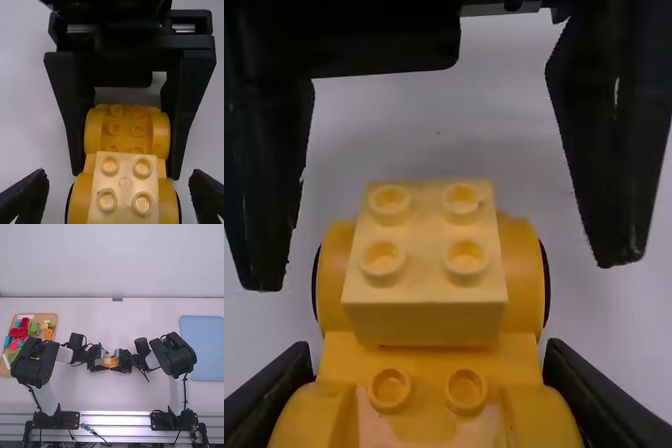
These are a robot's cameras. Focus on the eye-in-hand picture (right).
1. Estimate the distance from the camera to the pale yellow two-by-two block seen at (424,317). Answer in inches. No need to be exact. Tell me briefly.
Looks like 3 inches.
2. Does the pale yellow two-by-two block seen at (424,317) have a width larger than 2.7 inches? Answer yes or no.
no
